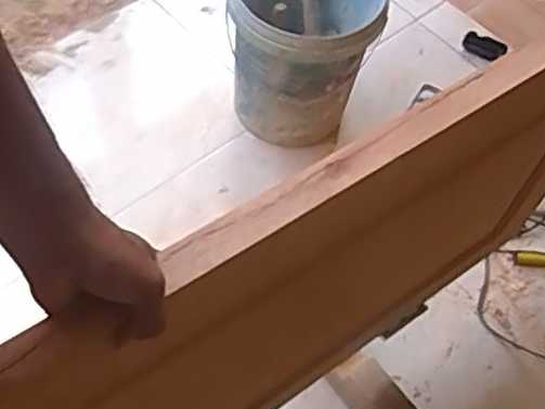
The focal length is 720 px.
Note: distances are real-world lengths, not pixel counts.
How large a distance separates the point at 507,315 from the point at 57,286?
1.176m

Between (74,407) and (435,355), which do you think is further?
(435,355)

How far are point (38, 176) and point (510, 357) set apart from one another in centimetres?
119.4

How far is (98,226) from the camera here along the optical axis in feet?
1.630

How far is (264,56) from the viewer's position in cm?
143.0

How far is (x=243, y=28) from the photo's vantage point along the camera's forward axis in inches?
53.87

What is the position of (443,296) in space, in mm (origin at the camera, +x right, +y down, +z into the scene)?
(345, 186, 1496)

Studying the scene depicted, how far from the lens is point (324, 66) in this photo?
141.6cm

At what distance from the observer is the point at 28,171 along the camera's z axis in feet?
1.557

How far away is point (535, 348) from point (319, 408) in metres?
0.452

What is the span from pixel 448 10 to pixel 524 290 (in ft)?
2.659

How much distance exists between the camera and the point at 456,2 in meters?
2.034

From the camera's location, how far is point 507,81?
72.0cm

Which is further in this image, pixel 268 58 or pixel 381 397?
pixel 268 58

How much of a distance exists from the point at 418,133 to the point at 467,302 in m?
0.895

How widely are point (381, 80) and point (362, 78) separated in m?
0.050

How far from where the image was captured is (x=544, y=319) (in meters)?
1.497

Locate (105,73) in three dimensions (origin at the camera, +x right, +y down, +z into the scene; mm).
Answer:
(-399, -314, 1703)

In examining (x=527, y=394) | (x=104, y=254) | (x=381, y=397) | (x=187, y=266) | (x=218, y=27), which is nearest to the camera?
(x=104, y=254)

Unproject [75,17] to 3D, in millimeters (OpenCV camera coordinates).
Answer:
(-495, -468, 1781)

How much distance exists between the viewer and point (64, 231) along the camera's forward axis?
48.9 centimetres

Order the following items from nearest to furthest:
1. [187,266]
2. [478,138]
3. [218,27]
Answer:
[187,266] → [478,138] → [218,27]

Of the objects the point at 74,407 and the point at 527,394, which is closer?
the point at 74,407
